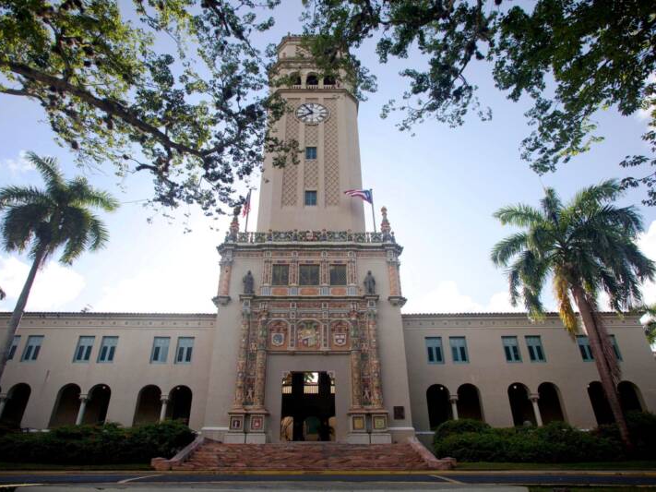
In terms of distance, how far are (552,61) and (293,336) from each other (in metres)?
17.3

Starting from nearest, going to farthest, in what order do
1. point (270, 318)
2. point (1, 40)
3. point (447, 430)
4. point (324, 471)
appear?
point (1, 40), point (324, 471), point (447, 430), point (270, 318)

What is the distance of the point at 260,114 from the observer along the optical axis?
12.9 metres

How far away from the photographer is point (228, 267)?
2390 centimetres

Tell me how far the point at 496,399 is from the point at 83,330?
26.4 metres

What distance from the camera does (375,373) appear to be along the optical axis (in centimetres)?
2101

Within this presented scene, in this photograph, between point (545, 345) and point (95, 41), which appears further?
point (545, 345)

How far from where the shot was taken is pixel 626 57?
946 centimetres

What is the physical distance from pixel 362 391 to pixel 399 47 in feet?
54.0

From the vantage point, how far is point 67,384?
23595 millimetres

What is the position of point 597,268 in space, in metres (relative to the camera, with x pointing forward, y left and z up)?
(19.57, -13.23, -1.09)

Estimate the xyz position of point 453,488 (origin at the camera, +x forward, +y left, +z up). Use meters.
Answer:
(4.43, -1.41, -2.73)

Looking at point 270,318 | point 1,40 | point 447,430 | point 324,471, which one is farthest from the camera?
point 270,318

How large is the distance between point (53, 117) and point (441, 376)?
2352 centimetres

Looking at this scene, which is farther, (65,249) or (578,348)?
(578,348)

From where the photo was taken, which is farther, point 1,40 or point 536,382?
point 536,382

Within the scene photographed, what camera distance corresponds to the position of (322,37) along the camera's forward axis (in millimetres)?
11258

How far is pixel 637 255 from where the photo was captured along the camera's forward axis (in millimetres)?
19215

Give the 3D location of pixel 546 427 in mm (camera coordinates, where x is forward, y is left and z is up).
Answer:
(17555, -9666, -8055)

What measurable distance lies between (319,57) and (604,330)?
60.9 feet

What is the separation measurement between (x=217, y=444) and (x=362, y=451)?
6.81 m

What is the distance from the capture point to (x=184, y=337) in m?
25.1

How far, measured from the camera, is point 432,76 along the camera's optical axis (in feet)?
37.2
